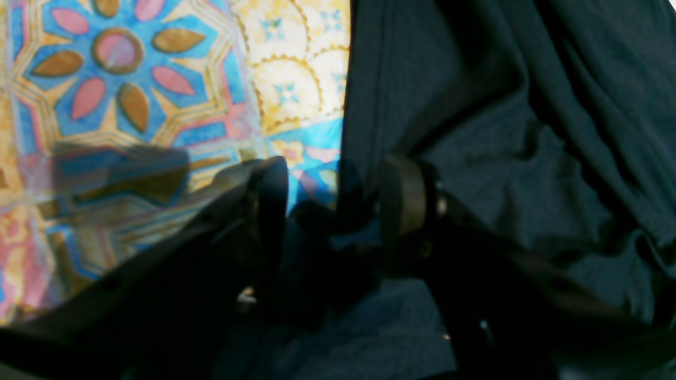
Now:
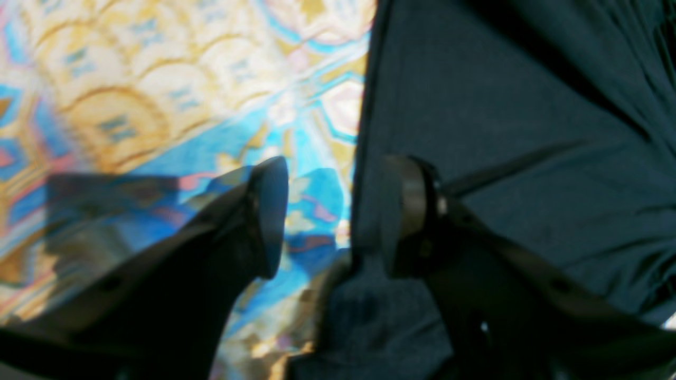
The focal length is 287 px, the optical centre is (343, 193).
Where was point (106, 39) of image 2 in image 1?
[303, 17]
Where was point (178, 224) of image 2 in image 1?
[308, 191]
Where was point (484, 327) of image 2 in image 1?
on the gripper
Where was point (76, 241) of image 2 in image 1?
[226, 180]
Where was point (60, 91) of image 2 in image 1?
[256, 49]
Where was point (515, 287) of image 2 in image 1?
on the gripper
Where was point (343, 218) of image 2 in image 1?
hidden
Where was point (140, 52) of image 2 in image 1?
[325, 35]
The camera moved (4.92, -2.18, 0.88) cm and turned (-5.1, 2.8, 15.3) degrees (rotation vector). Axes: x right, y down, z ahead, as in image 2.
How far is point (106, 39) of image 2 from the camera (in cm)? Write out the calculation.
Same point in image 1: (303, 17)
Lens distortion: small
Corrected for the turn = (303, 17) rotated by (5.1, -2.8, -15.3) degrees = (234, -2)
Disparity in x = 234 - 106 = 128 px
Pixels from centre = 234 - 343 = -109 px
Depth = (focal length * move right - pixels from centre * move ahead) / disparity = (287 * 4.92 - (-109) * 0.88) / 128 = (1412.04 - (-95.92)) / 128 = 1507.96 / 128 = 11.8 cm
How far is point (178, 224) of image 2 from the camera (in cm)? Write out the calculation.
Same point in image 1: (308, 191)
Lens distortion: small
Corrected for the turn = (308, 191) rotated by (5.1, -2.8, -15.3) degrees = (291, 177)
Disparity in x = 291 - 178 = 113 px
Pixels from centre = 291 - 343 = -52 px
Depth = (focal length * move right - pixels from centre * move ahead) / disparity = (287 * 4.92 - (-52) * 0.88) / 113 = (1412.04 - (-45.76)) / 113 = 1457.8 / 113 = 12.9 cm
